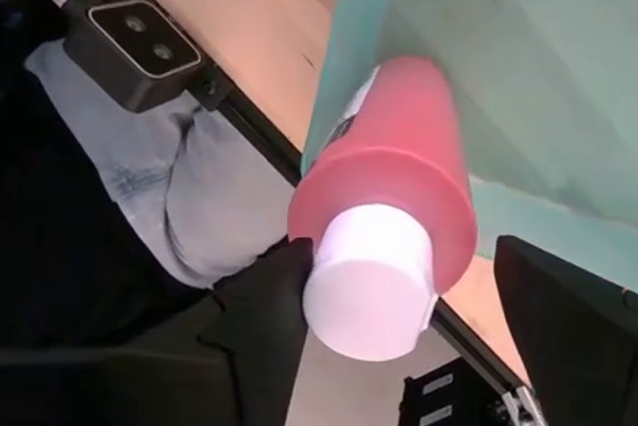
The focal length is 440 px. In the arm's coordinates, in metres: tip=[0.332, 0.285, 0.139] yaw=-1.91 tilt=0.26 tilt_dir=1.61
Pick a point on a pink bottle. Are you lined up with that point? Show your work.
Pink bottle: pixel (382, 212)
Where the gripper would land: (415, 261)
Offset right in the picture ~ -0.009 m
Offset up in the picture ~ 0.013 m
Picture right, in the arm's axes = (cos(yaw), sin(yaw)) = (cos(-1.91), sin(-1.91)) = (-0.333, -0.943)
Picture up, in the arm's axes = (-sin(yaw), cos(yaw)) = (0.943, -0.333)
Move = offset right * picture right + offset up * picture up = -0.009 * (-0.333, -0.943) + 0.013 * (0.943, -0.333) = (0.015, 0.004) m
Target = tip + move = (0.332, 0.285) + (0.015, 0.004) = (0.347, 0.289) m
Length of the move = sqrt(0.015**2 + 0.004**2) = 0.016 m
Lined up (within 0.02 m)? 0.016 < 0.02, so yes
